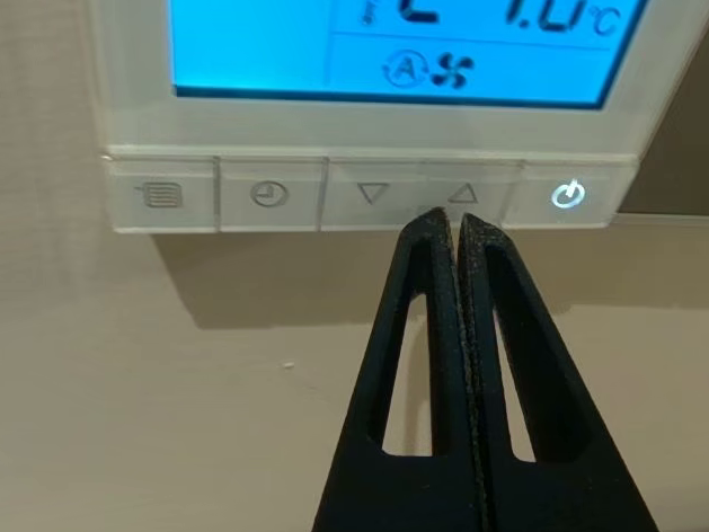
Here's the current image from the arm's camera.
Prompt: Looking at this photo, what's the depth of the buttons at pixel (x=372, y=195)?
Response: 120 mm.

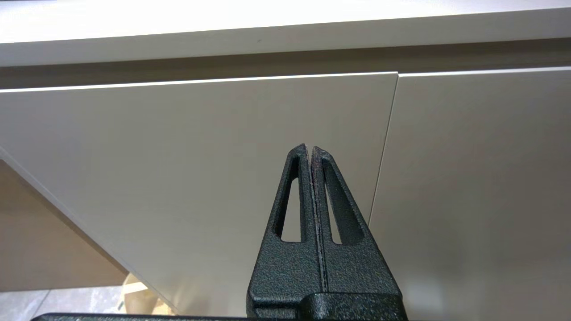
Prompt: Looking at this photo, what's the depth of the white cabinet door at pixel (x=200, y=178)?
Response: 413 mm.

